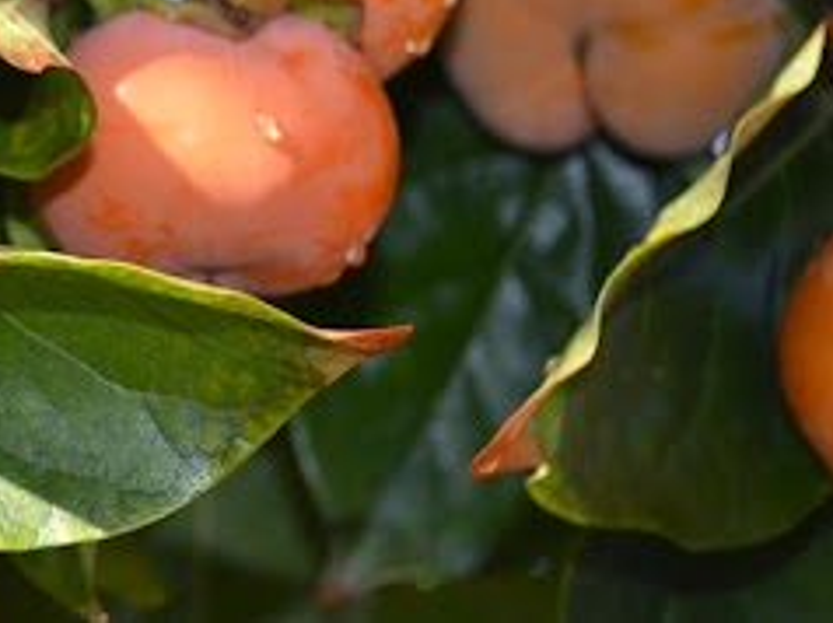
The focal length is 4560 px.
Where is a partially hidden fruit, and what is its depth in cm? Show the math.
Position in the image: (225, 152)
Endpoints: (43, 180), (397, 162)
Size in pixels = √((397 − 43)² + (180 − 162)²) = 354 px
Real size ≈ 7.3 cm
Distance from the camera = focal length × real size / size in pixels = 4560 × 7.3 / 354 = 94.0 cm
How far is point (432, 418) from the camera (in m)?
1.111
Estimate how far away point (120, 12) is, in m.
0.972
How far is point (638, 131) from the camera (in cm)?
108.2
